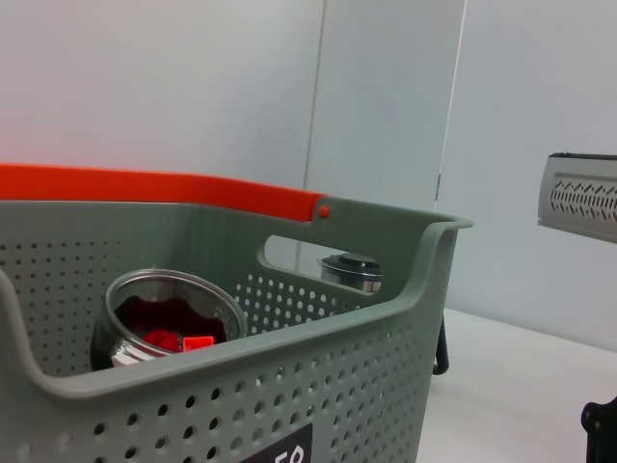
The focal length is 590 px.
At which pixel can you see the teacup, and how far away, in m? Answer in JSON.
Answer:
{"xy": [169, 319], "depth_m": 0.344}

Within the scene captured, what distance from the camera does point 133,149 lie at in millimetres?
460

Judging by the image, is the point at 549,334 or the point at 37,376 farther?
the point at 549,334

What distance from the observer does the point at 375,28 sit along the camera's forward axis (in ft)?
2.318

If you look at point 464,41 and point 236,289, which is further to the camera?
point 464,41

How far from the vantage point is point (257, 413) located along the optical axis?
210mm

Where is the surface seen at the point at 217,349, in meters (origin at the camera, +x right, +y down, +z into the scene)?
(-0.027, 0.036, 0.187)

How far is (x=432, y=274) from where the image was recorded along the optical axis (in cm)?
29.6

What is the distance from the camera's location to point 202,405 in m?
0.189

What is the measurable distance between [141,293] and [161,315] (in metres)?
0.020

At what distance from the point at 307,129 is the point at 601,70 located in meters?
0.456

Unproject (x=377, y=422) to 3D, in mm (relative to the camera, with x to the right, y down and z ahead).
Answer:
(36, 90, 285)

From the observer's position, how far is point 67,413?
154mm

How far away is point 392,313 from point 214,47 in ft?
1.105

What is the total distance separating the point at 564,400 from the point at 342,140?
0.367 meters

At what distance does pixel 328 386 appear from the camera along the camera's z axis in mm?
243

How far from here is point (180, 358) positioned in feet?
0.579

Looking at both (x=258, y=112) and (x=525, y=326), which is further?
(x=525, y=326)
